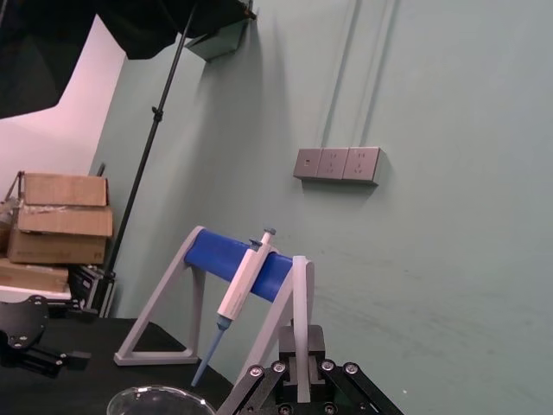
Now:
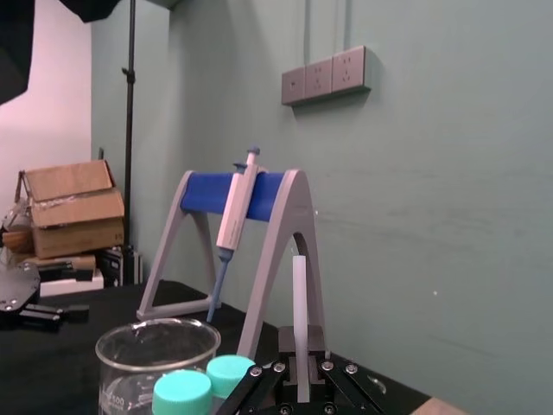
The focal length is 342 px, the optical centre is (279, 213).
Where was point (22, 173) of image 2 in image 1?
[21, 173]
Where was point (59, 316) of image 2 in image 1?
[62, 361]
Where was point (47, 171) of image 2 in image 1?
[47, 177]
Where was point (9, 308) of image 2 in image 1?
[18, 345]
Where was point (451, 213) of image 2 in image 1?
[431, 318]
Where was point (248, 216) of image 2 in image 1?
[252, 291]
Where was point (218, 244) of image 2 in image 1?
[219, 311]
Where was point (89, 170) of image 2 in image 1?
[88, 185]
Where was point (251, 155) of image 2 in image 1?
[266, 234]
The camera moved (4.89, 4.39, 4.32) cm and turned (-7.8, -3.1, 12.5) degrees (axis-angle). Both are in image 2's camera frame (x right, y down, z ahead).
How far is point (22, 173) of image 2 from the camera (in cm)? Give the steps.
In image 1: (21, 173)
Lens distortion: small
Corrected for the turn = (21, 173) rotated by (7.8, 3.1, -12.5) degrees = (38, 182)
Parallax in x = 38 - 22 = 16 px
Pixels from centre = 38 - 279 = -241 px
Depth = (focal length × move right - pixels from centre × move ahead) / parallax = (342 × 4.89 - (-241) × 4.32) / 16 = (1672.38 - (-1041.12)) / 16 = 2713.5 / 16 = 169.6 cm
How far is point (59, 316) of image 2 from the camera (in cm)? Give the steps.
In image 1: (62, 361)
Lens distortion: small
Corrected for the turn = (62, 361) rotated by (7.8, 3.1, -12.5) degrees = (127, 343)
Parallax in x = 127 - 59 = 68 px
Pixels from centre = 127 - 279 = -152 px
Depth = (focal length × move right - pixels from centre × move ahead) / parallax = (342 × 4.89 - (-152) × 4.32) / 68 = (1672.38 - (-656.64)) / 68 = 2329.02 / 68 = 34.3 cm
